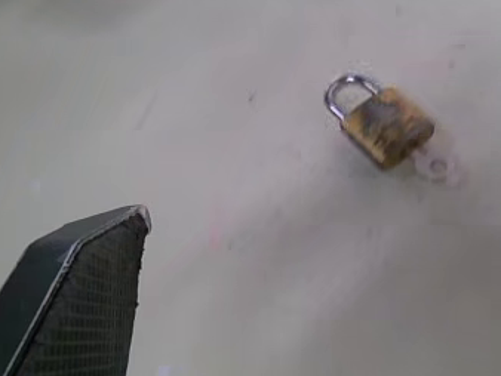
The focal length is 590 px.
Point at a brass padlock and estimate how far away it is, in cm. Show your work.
Position in the image: (384, 126)
Opposite edges: (352, 140), (399, 93)
Size in the image = √((399 - 352)² + (140 - 93)²) = 66 px
Actual size ≈ 2.3 cm
Depth = focal length × actual size / size in the image = 590 × 2.3 / 66 = 20.6 cm
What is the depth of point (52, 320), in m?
0.065
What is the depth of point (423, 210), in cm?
18.7
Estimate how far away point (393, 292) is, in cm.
17.2
